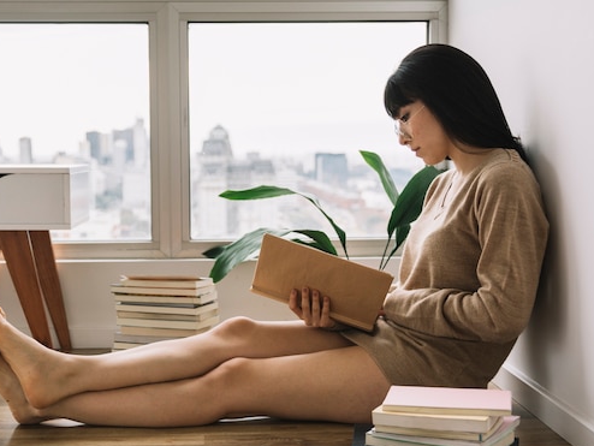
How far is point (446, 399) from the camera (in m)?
2.21
